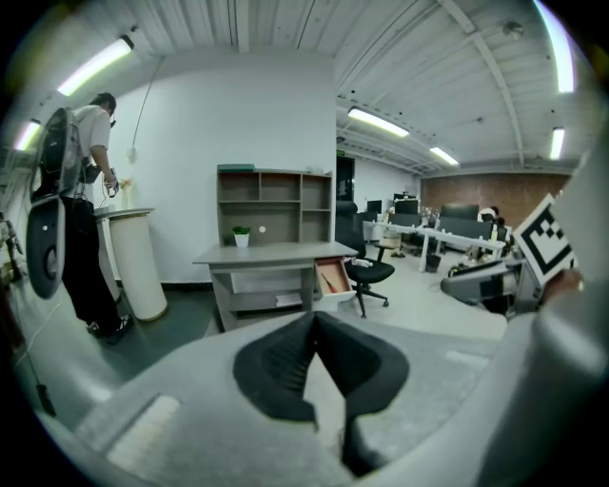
**I'd like the distance from the camera to the spot at pixel <240, 199>.
A: 2.19 metres
B: 4.55 metres
C: 1.05 metres**
C: 1.05 metres

**Along the viewing direction, how far away is the spot at pixel <307, 243>?
A: 1.16 metres
B: 0.62 metres
C: 0.33 metres
D: 2.16 metres**
A: 1.16 metres

**Depth estimate for the spot at pixel <412, 252>, please.
A: 3.37 metres
B: 1.67 metres**
A: 3.37 metres

**Camera-to-spot at pixel <419, 296> range?
A: 2.57 metres
B: 1.48 metres**
B: 1.48 metres

**Is the distance from the camera to the spot at pixel <400, 212> greater than the distance to the spot at pixel <267, 280>?
A: Yes
B: No**
A: Yes

